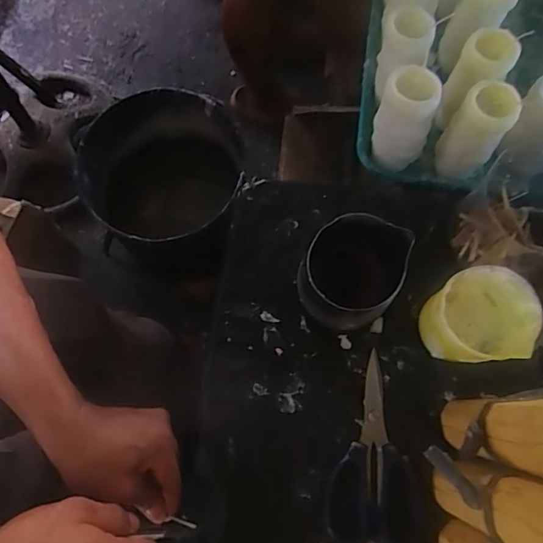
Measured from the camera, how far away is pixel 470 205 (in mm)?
464

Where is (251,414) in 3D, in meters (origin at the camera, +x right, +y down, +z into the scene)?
(-0.019, 0.131, 0.448)

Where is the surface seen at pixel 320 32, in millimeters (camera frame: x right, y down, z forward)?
(129, -633, 1296)

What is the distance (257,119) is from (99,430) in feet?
3.963

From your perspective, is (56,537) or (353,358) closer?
(56,537)

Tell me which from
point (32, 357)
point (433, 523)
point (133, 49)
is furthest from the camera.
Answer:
point (133, 49)

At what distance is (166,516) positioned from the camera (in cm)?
43.7

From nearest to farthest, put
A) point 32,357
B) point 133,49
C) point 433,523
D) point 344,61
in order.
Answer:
point 32,357 → point 433,523 → point 344,61 → point 133,49

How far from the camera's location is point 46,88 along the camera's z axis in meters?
1.452

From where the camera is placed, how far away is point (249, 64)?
136.9 centimetres

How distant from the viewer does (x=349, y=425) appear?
0.445 meters

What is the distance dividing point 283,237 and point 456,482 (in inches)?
10.55

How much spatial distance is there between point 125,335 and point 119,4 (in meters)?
1.377

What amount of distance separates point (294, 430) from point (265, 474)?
0.152ft

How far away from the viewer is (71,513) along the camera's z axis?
34.6 centimetres

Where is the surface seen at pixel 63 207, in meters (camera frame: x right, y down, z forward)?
(-0.560, -0.171, 1.315)

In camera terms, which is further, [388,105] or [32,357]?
[388,105]

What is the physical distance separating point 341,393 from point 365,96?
1.143 ft

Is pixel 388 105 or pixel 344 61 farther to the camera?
pixel 344 61

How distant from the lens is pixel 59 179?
1.377m

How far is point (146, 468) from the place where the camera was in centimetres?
41.5

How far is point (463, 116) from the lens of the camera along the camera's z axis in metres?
0.468

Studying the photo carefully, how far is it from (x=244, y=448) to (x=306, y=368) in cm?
9.1
